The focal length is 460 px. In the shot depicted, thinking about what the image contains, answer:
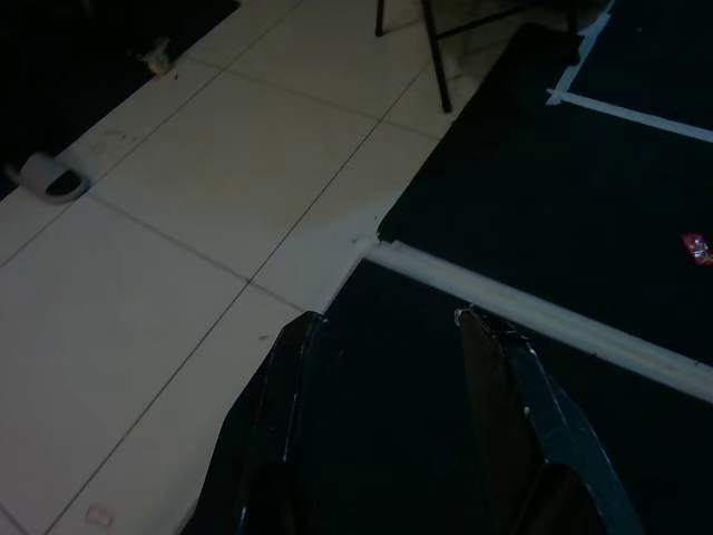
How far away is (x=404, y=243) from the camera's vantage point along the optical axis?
0.93 meters

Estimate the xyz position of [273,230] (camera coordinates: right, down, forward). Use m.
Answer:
(-0.193, -0.078, 0.998)

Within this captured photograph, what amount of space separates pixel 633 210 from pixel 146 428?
1.03 m

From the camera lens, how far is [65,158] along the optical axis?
1195 millimetres

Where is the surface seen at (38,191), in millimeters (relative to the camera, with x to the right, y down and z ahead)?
(-780, -180, 1091)

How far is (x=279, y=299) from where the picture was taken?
0.91 metres

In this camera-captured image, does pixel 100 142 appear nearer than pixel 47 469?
No

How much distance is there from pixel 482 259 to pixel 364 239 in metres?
0.24

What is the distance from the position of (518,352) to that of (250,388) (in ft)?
0.16

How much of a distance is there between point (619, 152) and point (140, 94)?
127.5 centimetres

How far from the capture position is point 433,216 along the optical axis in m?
0.96

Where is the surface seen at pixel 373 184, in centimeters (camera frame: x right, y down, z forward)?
(2.7, -18.4, 103.2)

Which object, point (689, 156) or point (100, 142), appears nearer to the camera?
point (689, 156)

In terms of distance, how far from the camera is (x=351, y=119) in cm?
115.7

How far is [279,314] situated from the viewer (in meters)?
0.89

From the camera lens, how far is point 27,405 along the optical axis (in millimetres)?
873

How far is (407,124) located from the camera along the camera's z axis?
1.13 meters

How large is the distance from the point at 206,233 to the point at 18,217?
50.0 centimetres

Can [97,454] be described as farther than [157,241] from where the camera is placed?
No

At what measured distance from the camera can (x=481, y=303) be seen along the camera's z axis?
84.4 cm

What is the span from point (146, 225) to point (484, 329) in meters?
1.09
